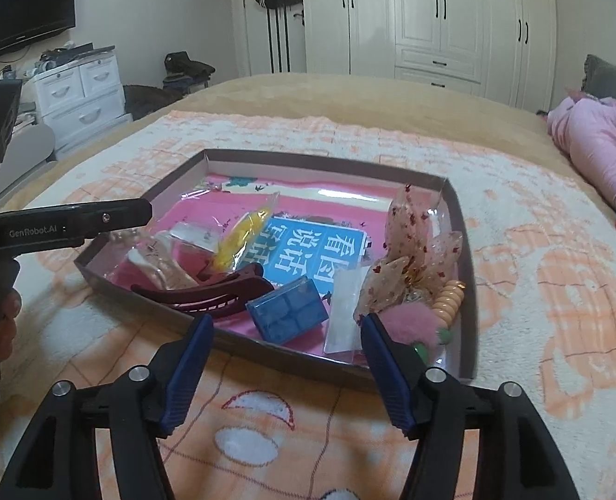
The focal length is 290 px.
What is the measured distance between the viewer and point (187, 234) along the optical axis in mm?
208

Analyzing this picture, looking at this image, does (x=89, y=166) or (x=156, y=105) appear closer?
(x=89, y=166)

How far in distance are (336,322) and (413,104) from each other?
83.9 cm

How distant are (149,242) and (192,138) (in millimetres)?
365

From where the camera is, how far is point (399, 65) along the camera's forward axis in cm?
198.5

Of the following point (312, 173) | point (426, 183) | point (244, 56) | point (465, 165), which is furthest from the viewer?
point (244, 56)

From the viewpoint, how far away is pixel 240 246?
207 mm

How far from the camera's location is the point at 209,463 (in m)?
0.113

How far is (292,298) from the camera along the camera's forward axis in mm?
170

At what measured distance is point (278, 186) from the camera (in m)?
0.325

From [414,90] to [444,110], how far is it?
1.238ft

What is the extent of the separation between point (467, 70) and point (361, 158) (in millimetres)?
2399

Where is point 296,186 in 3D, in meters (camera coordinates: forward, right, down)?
(0.324, -0.013, -0.073)

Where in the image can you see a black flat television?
[15, 12]

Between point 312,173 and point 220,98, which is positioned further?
point 220,98

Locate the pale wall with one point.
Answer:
(127, 12)

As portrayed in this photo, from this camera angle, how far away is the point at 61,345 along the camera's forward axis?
0.497ft

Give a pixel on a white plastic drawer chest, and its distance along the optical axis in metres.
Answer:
(79, 97), 0.925 metres

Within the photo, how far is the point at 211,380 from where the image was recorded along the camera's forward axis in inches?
6.15

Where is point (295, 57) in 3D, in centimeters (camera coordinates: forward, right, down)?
(257.3, -9.2, -208.0)
